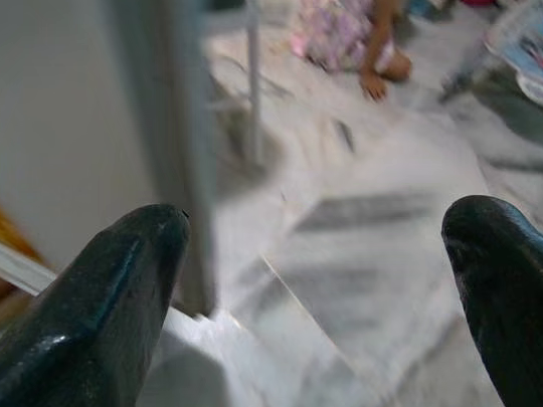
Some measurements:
the point at <454, 267> z-depth (millimeters) = 99
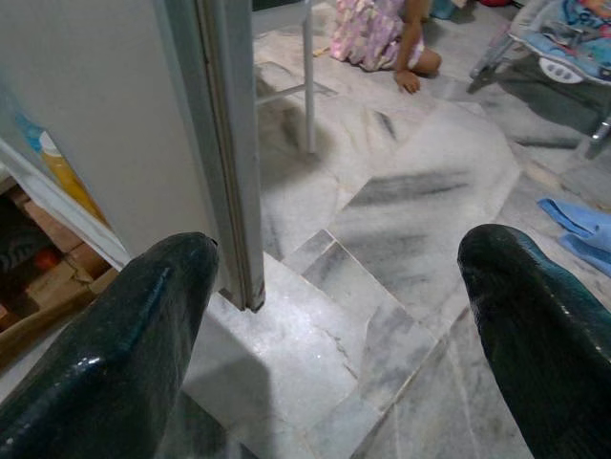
the point at <92, 260> z-depth (millimeters) = 723
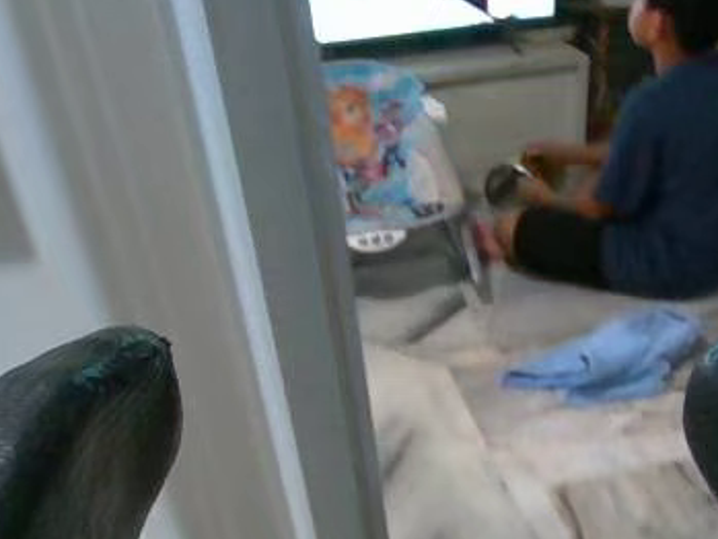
the point at <3, 525> z-depth (millimeters) = 62
